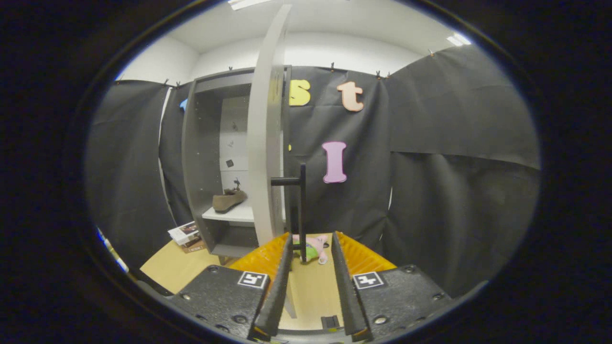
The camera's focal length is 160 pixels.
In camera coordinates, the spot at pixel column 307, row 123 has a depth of 964 mm.
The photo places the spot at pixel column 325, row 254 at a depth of 738 mm.
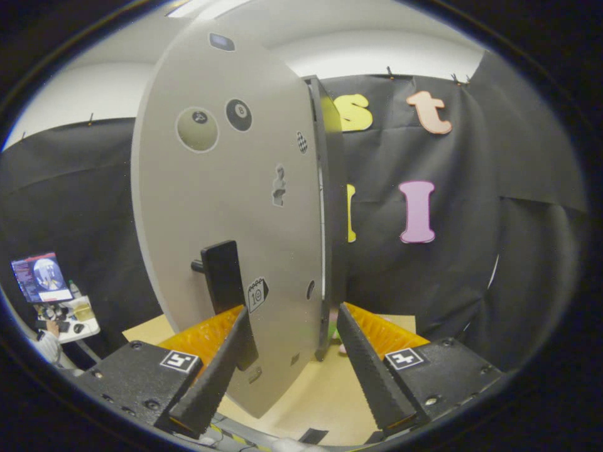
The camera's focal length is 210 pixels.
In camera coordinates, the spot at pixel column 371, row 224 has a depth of 914 mm.
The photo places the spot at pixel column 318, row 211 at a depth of 427 mm.
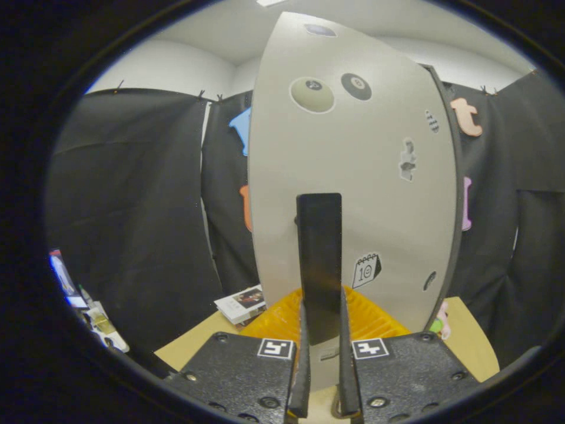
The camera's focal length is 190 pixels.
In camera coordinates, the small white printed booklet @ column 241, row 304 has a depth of 665 mm.
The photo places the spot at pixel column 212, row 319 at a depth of 713 mm.
